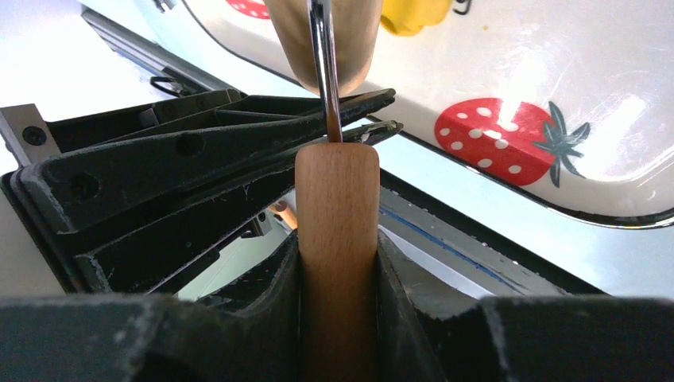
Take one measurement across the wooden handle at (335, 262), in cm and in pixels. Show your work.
Physical span ~ 2.3 cm
Edges: (302, 262), (373, 262)
Apparent span = 373 - 302 = 71 px
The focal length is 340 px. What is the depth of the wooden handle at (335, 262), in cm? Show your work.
Distance = focal length * physical span / apparent span = 340 * 2.3 / 71 = 11.0 cm
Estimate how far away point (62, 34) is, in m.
0.57
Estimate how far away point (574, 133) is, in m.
0.17
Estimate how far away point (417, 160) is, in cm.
29.3
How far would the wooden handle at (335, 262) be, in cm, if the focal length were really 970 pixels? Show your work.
Distance = focal length * physical span / apparent span = 970 * 2.3 / 71 = 31.4 cm
